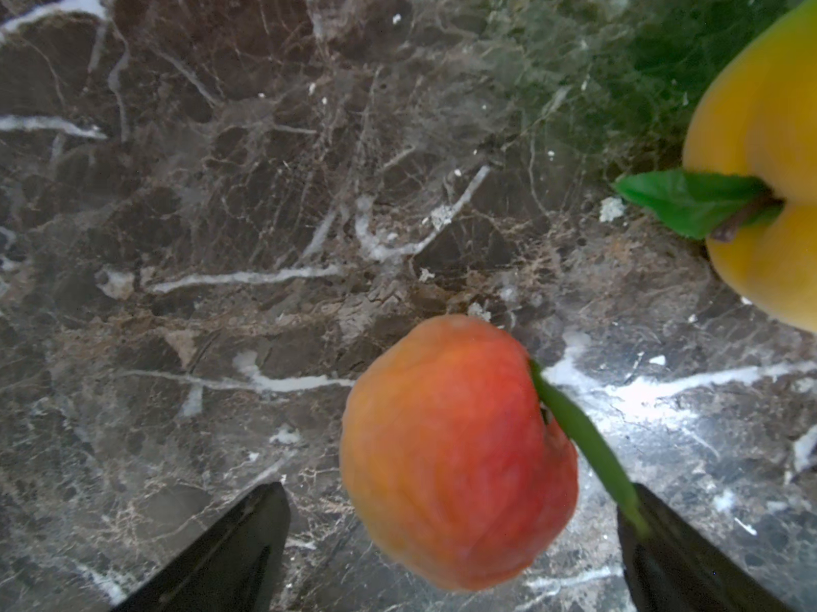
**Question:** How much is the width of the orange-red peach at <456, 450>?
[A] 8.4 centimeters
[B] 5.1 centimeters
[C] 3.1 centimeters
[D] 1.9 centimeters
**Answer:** [B] 5.1 centimeters

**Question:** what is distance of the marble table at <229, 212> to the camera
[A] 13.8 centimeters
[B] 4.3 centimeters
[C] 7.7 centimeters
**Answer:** [A] 13.8 centimeters

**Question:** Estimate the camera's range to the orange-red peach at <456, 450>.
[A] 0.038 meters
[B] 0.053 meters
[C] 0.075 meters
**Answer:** [C] 0.075 meters

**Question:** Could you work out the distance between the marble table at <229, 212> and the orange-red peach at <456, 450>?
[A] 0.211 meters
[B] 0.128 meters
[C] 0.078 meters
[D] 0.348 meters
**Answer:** [B] 0.128 meters

